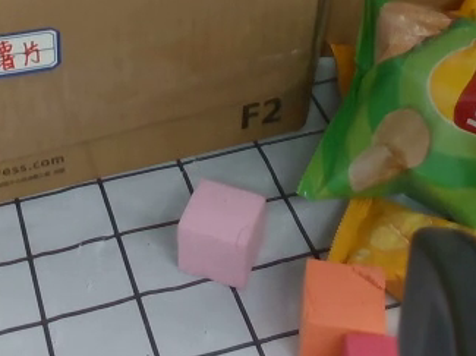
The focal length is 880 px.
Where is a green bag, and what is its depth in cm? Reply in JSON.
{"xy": [434, 125], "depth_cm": 43.7}
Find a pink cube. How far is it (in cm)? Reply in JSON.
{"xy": [223, 217], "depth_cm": 44.1}
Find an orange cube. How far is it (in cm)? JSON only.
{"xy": [343, 296], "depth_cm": 40.4}
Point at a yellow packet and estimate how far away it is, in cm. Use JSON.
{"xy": [375, 232], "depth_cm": 44.8}
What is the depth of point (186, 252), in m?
0.450
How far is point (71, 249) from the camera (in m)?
0.472
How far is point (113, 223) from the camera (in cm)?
48.4
